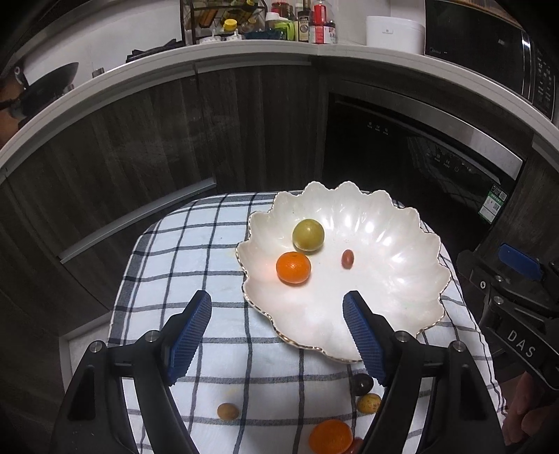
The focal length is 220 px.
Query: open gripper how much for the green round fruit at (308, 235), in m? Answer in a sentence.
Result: The green round fruit at (308, 235) is roughly 0.047 meters across.
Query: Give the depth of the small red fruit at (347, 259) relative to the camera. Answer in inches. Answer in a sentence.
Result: The small red fruit at (347, 259) appears at a camera distance of 11.8 inches.
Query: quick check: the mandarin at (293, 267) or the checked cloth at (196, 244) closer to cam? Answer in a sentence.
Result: For the mandarin at (293, 267) versus the checked cloth at (196, 244), closer to the camera is the mandarin.
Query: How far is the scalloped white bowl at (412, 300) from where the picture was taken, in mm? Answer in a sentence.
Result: The scalloped white bowl at (412, 300) lies at roughly 243 millimeters from the camera.
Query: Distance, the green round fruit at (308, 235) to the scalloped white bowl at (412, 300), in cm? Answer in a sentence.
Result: From the green round fruit at (308, 235) to the scalloped white bowl at (412, 300) it is 17.7 centimeters.
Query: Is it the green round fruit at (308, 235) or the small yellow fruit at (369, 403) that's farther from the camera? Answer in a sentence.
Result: Given the green round fruit at (308, 235) and the small yellow fruit at (369, 403), the farther one from the lens is the green round fruit.
